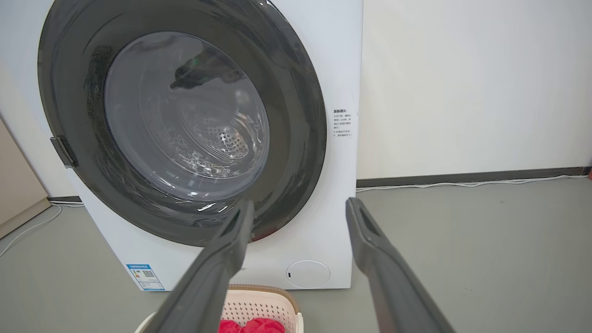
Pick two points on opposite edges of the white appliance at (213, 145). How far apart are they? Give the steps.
Real size: about 54.2 cm
Endpoints: (54, 145), (356, 145)
Size in pixels = 356 - 54 = 302 px
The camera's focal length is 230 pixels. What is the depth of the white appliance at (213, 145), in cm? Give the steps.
Depth = focal length * real size / size in pixels = 230 * 54.2 / 302 = 41.3 cm
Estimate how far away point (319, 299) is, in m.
0.587
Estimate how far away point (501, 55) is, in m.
0.696
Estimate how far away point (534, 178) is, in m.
0.884
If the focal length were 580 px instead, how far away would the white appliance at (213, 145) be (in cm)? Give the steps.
Depth = focal length * real size / size in pixels = 580 * 54.2 / 302 = 104.1 cm
